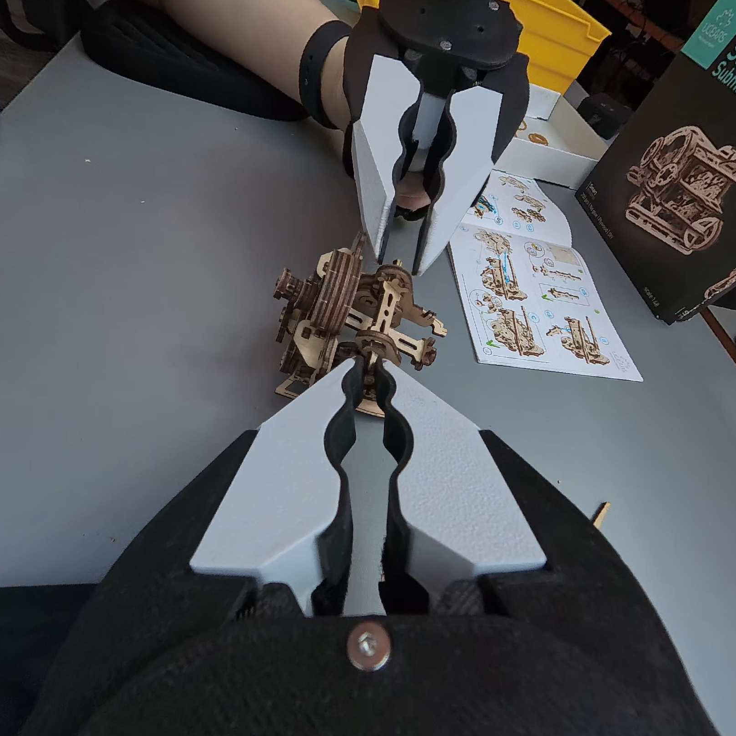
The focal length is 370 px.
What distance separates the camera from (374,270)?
259mm

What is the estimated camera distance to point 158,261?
214 mm

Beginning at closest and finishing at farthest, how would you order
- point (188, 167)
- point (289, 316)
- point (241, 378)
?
point (289, 316)
point (241, 378)
point (188, 167)

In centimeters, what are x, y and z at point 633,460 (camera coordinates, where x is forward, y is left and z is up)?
(22.5, -16.9, -6.0)

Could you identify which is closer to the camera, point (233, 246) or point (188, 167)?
point (233, 246)

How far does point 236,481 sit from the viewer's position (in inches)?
3.13

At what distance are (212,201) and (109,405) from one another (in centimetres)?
15.9

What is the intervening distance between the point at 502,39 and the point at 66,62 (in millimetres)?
324

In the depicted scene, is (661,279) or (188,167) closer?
(188,167)

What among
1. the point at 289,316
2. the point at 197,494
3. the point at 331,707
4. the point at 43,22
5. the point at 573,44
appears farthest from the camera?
the point at 43,22

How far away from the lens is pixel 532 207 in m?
0.37

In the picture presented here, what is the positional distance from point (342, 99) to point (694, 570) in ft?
1.22

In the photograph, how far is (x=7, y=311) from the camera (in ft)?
0.57

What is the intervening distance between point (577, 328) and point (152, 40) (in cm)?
41.3

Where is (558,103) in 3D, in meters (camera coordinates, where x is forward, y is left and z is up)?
(0.537, -0.268, 0.367)

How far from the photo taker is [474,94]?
0.611ft

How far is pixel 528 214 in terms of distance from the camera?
358mm

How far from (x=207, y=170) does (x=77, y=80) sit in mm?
126

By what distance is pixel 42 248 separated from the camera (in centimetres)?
19.9

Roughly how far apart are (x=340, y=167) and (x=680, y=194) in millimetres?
291

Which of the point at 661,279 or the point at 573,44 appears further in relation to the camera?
the point at 573,44

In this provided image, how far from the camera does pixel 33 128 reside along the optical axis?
24.9 cm

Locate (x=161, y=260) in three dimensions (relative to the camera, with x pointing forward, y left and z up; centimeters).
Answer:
(21.6, 11.7, 5.9)
